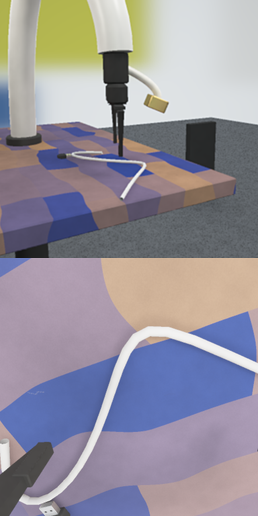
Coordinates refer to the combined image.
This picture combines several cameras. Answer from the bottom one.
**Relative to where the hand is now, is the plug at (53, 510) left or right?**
left

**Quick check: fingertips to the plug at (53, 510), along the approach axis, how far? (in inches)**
1.1

